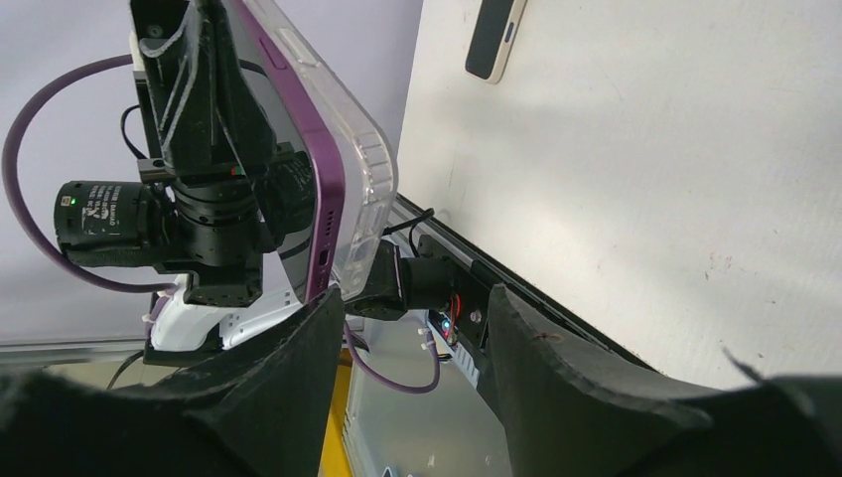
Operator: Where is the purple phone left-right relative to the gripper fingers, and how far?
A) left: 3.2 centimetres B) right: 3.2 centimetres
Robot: A) left: 3.2 centimetres
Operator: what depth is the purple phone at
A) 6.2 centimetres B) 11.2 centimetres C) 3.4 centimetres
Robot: B) 11.2 centimetres
